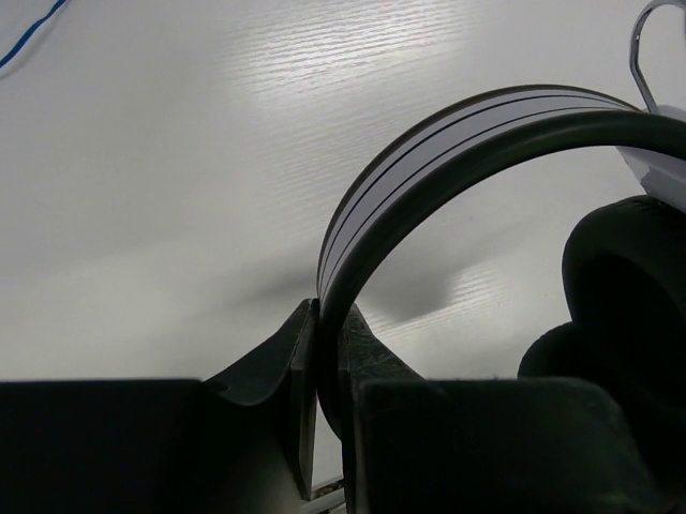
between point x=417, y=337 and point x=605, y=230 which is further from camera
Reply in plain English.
Point x=417, y=337, I'd say.
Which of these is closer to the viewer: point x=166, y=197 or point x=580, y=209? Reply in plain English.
Point x=166, y=197, by the look of it.
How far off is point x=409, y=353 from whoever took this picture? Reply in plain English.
31.7 centimetres.
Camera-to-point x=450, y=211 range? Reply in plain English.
Somewhere near 30.5 centimetres.
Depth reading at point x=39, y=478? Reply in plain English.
3.0 centimetres.
